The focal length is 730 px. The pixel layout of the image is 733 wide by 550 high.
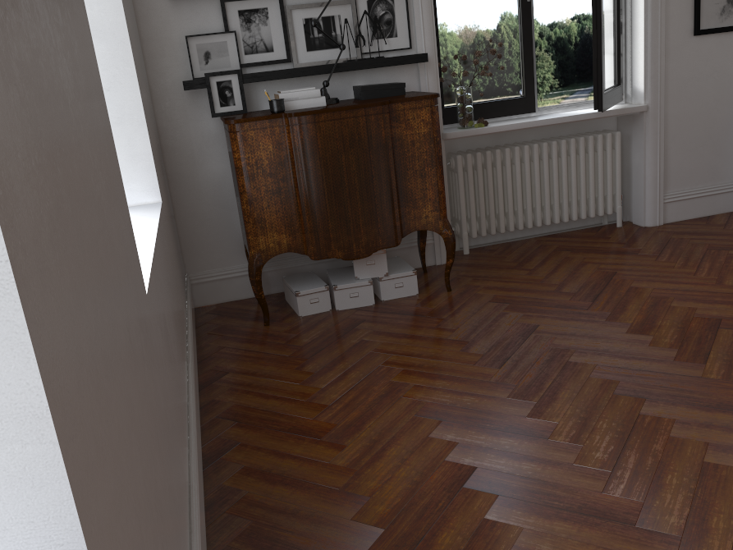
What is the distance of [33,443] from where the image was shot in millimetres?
815

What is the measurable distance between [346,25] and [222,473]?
290 cm

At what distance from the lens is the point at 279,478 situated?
270 cm

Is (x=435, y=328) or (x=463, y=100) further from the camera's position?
(x=463, y=100)

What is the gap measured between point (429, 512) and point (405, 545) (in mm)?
178

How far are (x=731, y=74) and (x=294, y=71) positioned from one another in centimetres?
325

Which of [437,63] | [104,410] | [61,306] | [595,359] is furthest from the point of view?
[437,63]

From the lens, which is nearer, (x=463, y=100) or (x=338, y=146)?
(x=338, y=146)

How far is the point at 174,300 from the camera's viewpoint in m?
3.21

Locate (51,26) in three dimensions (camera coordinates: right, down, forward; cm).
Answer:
(-55, -43, 129)

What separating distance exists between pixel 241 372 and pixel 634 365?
1.89m

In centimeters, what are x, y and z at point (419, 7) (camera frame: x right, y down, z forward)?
(33, -170, 464)

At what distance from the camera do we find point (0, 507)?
82 cm

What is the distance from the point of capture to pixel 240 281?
4.84m

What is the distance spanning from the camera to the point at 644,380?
311 centimetres

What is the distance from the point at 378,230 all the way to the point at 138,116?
1.47 metres

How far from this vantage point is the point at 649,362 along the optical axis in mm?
3271

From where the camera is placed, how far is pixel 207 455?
9.60ft

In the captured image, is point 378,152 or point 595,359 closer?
point 595,359

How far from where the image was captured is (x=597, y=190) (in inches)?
216

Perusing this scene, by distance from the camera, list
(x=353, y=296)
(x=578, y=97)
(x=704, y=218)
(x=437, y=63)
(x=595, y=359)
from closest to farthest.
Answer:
(x=595, y=359), (x=353, y=296), (x=437, y=63), (x=704, y=218), (x=578, y=97)

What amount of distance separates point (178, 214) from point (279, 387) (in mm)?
1684

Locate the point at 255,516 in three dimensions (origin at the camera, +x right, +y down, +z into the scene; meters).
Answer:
(-0.38, 0.83, 2.48)
